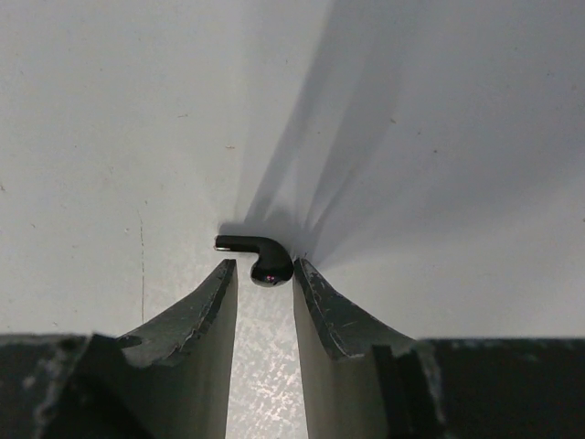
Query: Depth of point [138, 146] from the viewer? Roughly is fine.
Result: Point [138, 146] sits about 0.14 m away.
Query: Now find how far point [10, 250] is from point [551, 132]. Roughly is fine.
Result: Roughly 0.22 m.
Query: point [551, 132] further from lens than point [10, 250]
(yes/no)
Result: no
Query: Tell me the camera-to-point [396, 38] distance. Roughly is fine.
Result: 0.11 m from the camera.
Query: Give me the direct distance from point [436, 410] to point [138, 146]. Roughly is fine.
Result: About 0.13 m, straight-line.
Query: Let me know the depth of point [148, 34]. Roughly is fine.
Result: Point [148, 34] sits about 0.12 m away.
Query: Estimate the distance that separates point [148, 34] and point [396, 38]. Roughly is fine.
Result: The distance is about 0.07 m.
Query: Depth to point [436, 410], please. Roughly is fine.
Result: It's 0.03 m away.
